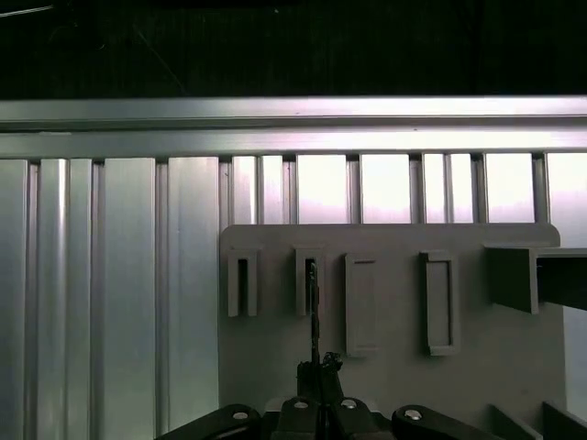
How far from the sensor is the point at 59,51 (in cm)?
104.4

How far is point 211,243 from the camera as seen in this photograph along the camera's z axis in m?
0.221

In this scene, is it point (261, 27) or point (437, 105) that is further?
point (261, 27)

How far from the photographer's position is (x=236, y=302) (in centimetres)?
19.4

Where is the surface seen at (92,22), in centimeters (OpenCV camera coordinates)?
(-59.0, -59.1, 105.1)

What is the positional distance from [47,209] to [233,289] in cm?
12.8

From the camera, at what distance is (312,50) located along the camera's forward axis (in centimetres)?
105.9

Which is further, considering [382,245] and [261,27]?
[261,27]

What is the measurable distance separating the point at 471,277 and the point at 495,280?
0.51 inches

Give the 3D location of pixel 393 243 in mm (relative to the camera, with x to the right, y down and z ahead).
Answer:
(60, 12, 218)

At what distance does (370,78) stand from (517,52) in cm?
45.3

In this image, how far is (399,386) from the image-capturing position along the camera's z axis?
0.215 metres

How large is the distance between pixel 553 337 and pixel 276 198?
0.619 ft

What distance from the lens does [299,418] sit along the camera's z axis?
0.097 meters

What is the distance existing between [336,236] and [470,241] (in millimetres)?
82

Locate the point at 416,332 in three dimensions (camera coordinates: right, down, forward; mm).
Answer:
(74, 65, 216)

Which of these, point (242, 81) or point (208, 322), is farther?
point (242, 81)

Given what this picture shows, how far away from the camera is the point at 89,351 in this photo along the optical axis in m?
0.217

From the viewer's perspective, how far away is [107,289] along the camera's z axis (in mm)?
218

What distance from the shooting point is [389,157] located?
22.7cm

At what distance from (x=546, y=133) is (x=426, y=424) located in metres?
0.217
